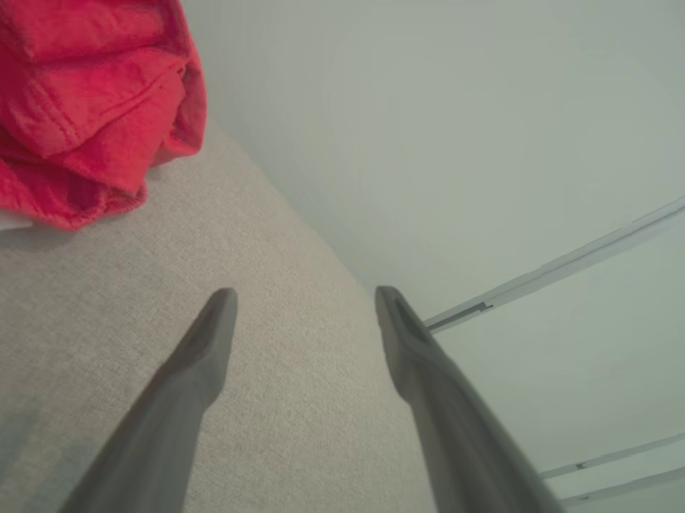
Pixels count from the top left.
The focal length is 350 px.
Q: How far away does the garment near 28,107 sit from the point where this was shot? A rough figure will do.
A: 130 mm
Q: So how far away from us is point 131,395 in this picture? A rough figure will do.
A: 159 mm
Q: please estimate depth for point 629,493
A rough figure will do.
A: 1104 mm
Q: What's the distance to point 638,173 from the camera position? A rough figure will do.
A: 732 mm
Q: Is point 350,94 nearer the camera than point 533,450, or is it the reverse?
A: point 350,94
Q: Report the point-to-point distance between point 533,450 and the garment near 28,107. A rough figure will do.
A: 1534 mm
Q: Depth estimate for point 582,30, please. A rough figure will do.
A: 610 mm
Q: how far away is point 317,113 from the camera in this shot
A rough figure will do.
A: 715 mm
